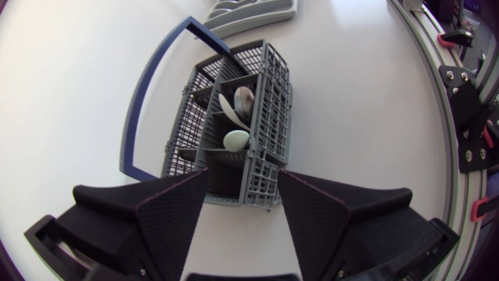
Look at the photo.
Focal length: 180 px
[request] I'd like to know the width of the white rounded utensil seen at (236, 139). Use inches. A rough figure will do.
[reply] around 1 inch
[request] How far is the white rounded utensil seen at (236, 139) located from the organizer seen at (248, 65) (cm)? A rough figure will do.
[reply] around 17 centimeters
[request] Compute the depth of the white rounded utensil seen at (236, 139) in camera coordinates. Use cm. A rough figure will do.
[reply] around 17 centimeters
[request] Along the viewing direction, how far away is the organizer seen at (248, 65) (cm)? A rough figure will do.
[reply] around 29 centimeters
